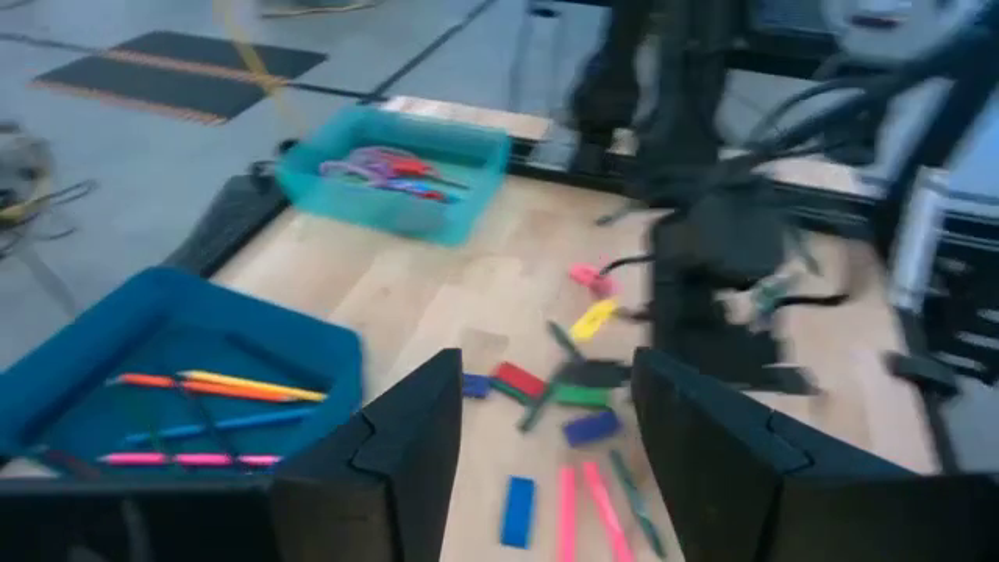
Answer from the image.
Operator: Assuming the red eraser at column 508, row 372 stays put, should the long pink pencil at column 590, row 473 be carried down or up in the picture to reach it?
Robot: up
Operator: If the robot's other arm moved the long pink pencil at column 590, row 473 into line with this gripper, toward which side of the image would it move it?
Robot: left
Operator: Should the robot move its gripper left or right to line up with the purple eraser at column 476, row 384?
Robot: left
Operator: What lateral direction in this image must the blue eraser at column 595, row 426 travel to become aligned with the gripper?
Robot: left
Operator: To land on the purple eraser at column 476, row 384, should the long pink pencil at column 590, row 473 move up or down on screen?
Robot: up
